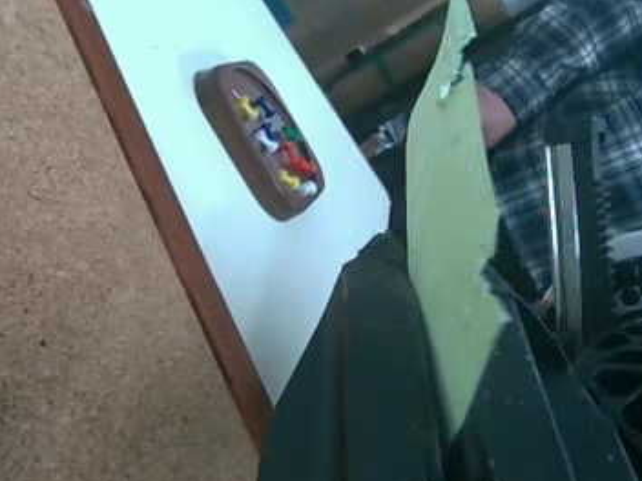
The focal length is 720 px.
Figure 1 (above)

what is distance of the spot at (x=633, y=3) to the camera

The camera is 75.4 centimeters from the spot at (x=633, y=3).

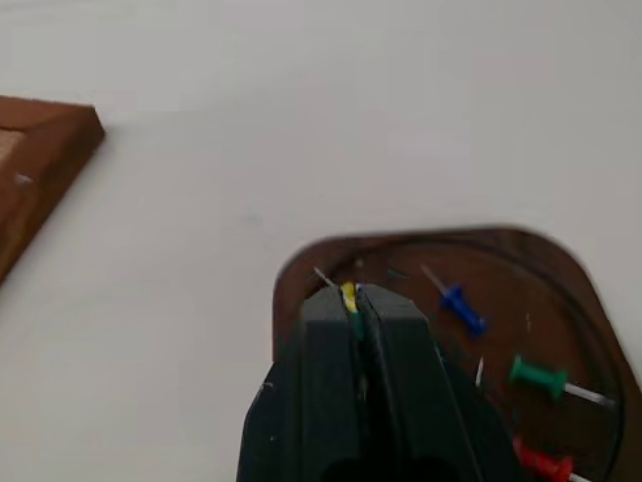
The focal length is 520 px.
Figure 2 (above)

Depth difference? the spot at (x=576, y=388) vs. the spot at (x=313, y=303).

6.0 centimeters farther.

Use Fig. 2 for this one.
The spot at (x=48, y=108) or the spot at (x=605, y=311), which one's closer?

The spot at (x=605, y=311) is nearer.

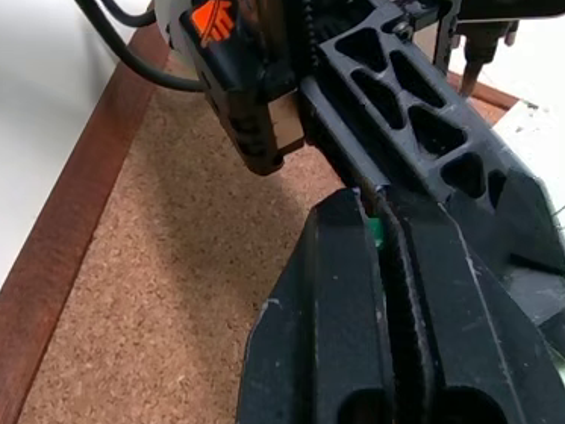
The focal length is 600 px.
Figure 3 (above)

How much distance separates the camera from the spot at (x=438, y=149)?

Depth: 10.9 centimeters.

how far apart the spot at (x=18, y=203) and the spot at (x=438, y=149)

Around 15.0 centimeters, point to point.

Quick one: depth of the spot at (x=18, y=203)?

The spot at (x=18, y=203) sits about 20.3 centimeters away.

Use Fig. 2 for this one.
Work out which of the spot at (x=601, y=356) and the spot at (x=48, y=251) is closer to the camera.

The nearer one is the spot at (x=601, y=356).

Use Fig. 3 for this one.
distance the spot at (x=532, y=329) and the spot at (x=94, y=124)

Close to 18.8 centimeters.

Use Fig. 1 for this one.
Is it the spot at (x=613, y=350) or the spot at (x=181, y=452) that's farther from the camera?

The spot at (x=181, y=452) is further.

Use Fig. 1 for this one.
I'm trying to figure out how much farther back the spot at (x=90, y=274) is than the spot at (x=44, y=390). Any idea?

Depth difference is 3.3 centimeters.

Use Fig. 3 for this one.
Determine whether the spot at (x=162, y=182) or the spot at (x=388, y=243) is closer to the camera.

The spot at (x=388, y=243) is in front.

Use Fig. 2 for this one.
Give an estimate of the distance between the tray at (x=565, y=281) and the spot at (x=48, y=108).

Close to 21.0 centimeters.

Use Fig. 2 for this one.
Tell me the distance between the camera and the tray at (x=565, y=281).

16.7 centimeters.

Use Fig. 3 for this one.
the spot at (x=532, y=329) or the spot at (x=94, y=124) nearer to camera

It looks like the spot at (x=532, y=329) is nearer.

